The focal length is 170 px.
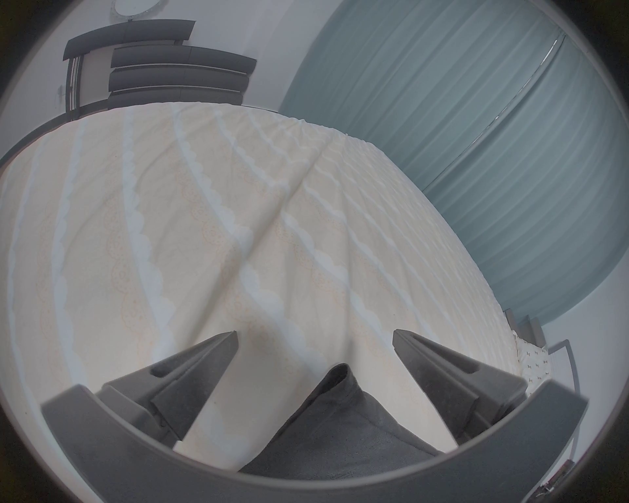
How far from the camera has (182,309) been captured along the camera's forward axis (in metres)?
0.087

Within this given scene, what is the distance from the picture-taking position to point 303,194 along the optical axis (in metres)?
0.218

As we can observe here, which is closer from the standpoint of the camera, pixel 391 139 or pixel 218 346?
pixel 218 346

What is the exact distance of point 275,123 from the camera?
1.033 feet

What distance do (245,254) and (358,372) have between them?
0.134 m

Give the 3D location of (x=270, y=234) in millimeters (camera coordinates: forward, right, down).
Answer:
(154, -40, -15)

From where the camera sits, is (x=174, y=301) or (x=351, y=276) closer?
(x=174, y=301)

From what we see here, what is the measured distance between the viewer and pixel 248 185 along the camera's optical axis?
18.1 cm

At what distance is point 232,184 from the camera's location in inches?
6.70

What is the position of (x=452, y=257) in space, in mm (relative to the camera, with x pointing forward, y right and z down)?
(465, 456, 20)

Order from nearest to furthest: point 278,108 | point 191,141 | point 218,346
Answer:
1. point 218,346
2. point 191,141
3. point 278,108

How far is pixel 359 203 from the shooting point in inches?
11.62

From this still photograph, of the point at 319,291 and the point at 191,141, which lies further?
the point at 191,141

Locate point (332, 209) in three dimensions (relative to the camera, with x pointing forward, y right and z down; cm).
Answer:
(23.5, 2.6, -5.9)

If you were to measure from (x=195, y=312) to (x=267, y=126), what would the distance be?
1.168ft

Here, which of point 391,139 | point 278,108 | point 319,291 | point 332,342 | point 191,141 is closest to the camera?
point 332,342

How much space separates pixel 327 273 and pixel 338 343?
0.066m

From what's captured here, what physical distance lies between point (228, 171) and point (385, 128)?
139.5 cm

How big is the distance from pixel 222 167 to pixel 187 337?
18.6cm

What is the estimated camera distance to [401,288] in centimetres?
21.4

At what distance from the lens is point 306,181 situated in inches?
9.54

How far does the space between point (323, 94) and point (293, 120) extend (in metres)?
1.401

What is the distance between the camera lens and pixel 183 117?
0.176 metres
